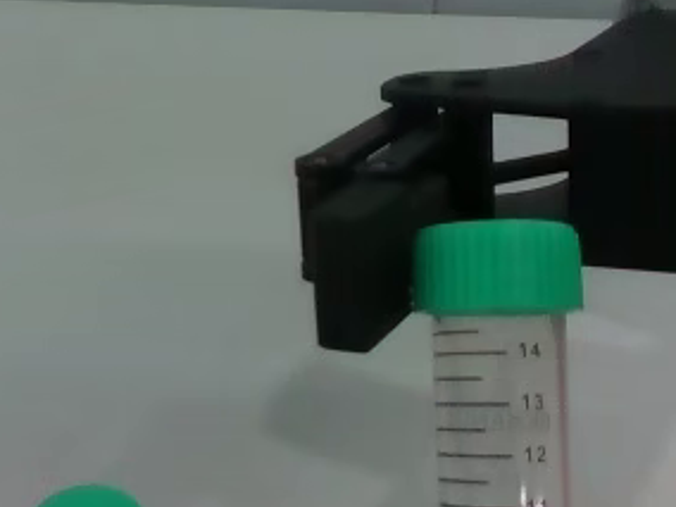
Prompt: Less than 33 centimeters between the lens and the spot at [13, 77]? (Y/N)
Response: N.

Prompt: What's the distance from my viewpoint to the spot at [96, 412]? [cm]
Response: Along the camera's viewing axis, the spot at [96, 412] is 45.4 centimeters out.

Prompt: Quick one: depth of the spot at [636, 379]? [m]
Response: Seen from the camera, the spot at [636, 379] lies at a depth of 0.498 meters.

